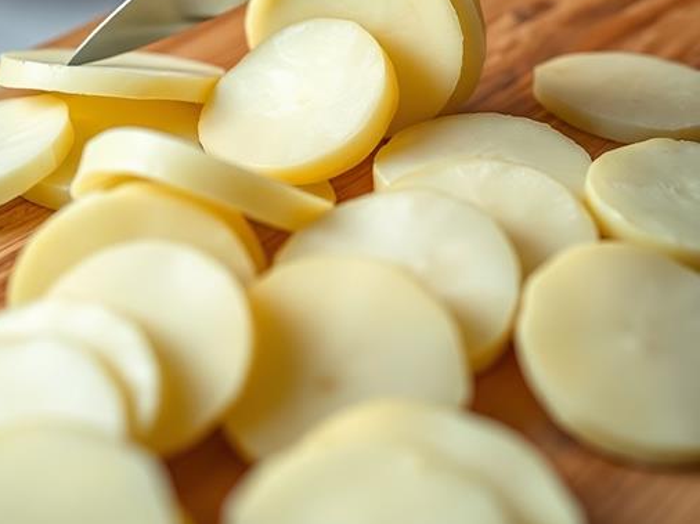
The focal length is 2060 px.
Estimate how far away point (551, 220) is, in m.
0.609
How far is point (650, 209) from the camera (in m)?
0.611
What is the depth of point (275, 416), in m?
0.554
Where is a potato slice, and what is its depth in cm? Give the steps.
Pixel: (192, 177)
Edge pixels: (85, 150), (328, 210)
Apparent size = √((328 - 85)² + (210 - 150)²) = 250 px
Real size ≈ 7.2 cm
Depth = focal length · real size / apparent size = 2060 · 7.2 / 250 = 59.3 cm
